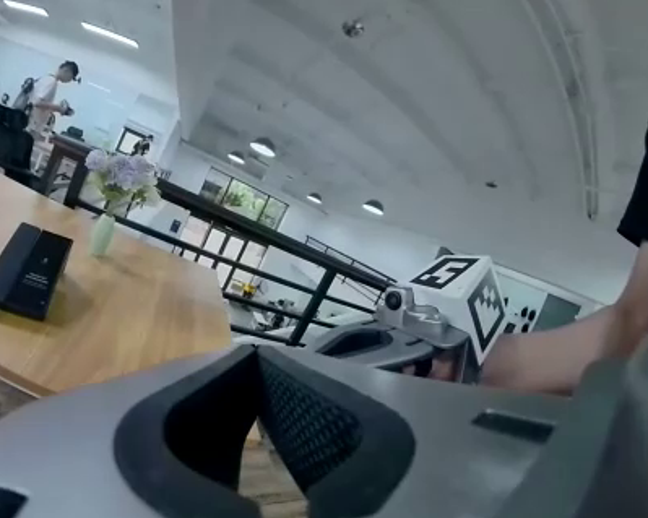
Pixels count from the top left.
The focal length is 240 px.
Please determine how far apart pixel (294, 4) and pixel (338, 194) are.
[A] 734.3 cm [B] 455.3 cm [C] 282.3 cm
B
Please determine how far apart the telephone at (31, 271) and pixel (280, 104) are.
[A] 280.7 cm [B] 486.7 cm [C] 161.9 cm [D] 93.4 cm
B
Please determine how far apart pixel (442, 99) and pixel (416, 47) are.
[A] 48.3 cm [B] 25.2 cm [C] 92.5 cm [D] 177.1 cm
C
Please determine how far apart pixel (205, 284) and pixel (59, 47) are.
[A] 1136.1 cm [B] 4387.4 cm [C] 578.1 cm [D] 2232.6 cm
C
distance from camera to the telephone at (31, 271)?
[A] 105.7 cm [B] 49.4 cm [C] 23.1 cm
C
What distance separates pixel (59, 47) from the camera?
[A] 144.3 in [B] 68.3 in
B
